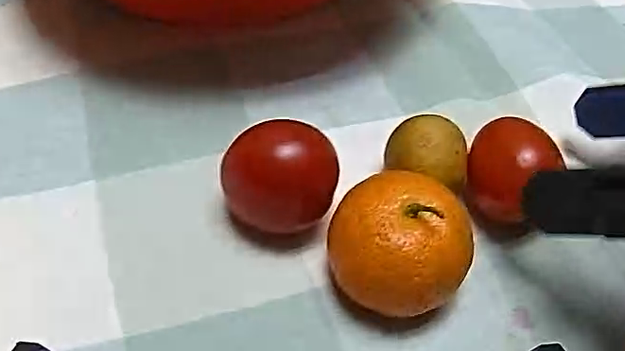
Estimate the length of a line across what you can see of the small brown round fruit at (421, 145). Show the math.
Actual size ~ 2.5 cm
Edges: (390, 134), (467, 161)
Size in the image = sqrt((467 - 390)**2 + (161 - 134)**2) = 82 px
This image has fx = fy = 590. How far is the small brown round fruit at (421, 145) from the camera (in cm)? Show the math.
Distance = focal length * actual size / size in the image = 590 * 2.5 / 82 = 18.0 cm
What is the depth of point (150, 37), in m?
0.220
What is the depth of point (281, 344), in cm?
14.8
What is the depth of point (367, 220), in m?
0.143
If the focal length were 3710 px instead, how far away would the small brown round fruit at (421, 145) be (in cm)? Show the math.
Distance = focal length * actual size / size in the image = 3710 * 2.5 / 82 = 113.1 cm
